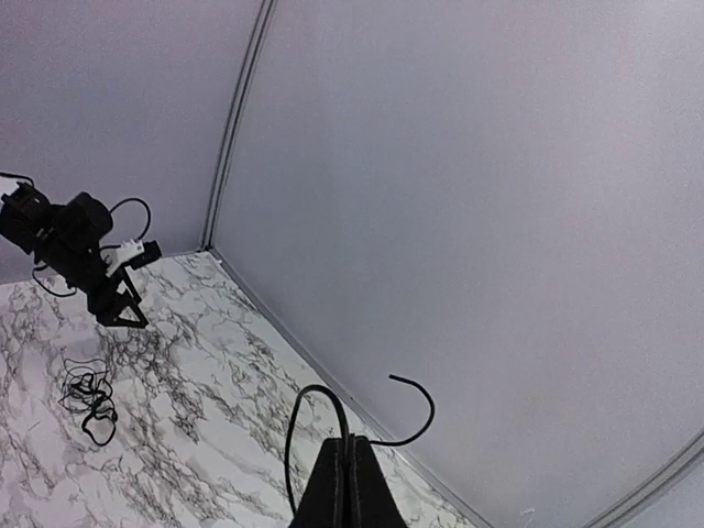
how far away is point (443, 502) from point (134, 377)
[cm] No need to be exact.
Taking depth into account, point (134, 377) and point (443, 502) are 64 cm apart.
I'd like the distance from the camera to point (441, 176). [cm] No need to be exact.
Point (441, 176) appears at a camera distance of 59 cm.
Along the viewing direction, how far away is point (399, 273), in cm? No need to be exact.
From where the picture was taken, point (399, 273) is about 68 cm away.
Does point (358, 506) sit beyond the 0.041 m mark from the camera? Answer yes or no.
Yes.
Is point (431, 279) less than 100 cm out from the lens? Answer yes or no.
Yes.
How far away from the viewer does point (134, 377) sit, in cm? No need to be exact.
The range from the camera to point (134, 377) is 63 cm.
